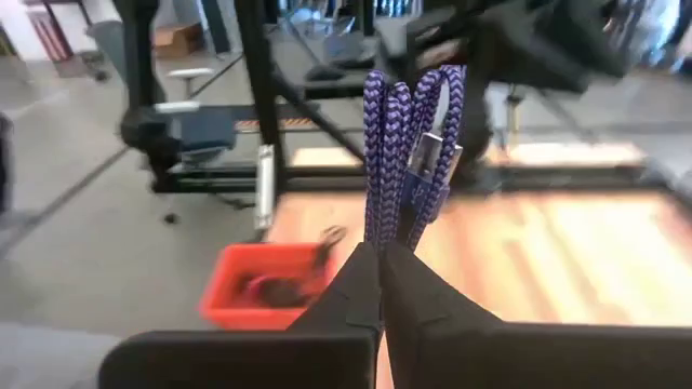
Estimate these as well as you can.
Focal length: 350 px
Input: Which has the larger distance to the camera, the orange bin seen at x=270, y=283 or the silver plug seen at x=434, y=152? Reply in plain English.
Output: The orange bin is further away.
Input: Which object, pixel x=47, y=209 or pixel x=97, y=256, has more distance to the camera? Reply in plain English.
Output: I'd go with pixel x=47, y=209.
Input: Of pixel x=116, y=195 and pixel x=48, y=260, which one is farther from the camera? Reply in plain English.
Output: Probably pixel x=116, y=195.
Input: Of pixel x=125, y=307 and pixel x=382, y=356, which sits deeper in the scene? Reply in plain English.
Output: The more distant is pixel x=125, y=307.
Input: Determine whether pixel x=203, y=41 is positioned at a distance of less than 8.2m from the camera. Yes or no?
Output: yes
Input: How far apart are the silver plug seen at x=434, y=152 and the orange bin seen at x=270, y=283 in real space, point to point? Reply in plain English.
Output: 0.36m or so.
